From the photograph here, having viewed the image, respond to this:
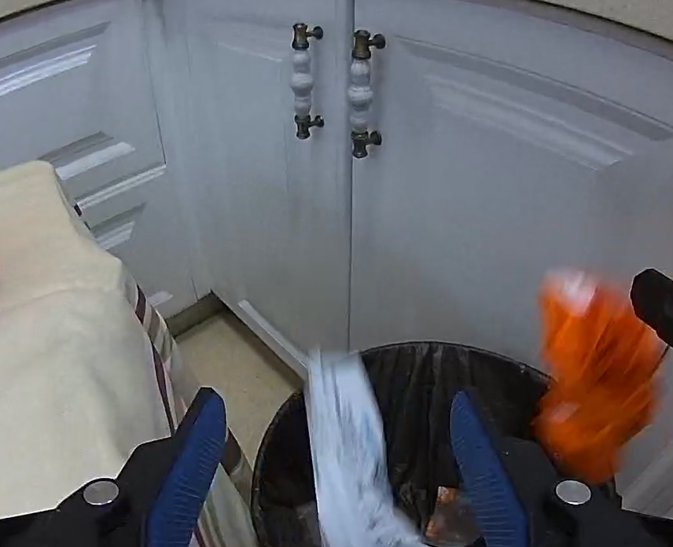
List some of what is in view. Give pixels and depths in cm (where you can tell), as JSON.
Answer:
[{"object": "black-lined trash bin", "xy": [417, 376], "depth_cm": 42.1}, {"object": "striped table", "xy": [40, 337], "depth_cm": 19.2}, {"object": "white printed wrapper", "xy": [366, 510]}, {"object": "crumpled orange bag", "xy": [594, 384], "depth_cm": 17.3}]

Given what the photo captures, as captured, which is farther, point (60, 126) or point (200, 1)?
point (60, 126)

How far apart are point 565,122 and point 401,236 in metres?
0.215

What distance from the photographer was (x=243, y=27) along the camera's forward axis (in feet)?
1.649

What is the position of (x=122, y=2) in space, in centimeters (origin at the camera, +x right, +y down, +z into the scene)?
(-30.9, -39.0, 57.1)

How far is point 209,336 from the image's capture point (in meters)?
1.006

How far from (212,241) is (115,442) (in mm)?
731

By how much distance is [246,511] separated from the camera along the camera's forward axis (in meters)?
0.301

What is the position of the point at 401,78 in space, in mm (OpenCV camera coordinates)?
(54, -164, 383)

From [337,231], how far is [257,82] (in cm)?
19.9

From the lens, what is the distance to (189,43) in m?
0.607

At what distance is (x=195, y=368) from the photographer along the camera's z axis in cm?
94.3

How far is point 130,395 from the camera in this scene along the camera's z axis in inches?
7.31

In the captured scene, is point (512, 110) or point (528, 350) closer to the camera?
point (512, 110)

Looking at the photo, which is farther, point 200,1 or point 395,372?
point 200,1

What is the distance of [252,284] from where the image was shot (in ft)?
2.664

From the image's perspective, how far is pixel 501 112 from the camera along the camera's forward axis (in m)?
0.329

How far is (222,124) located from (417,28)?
36.6cm
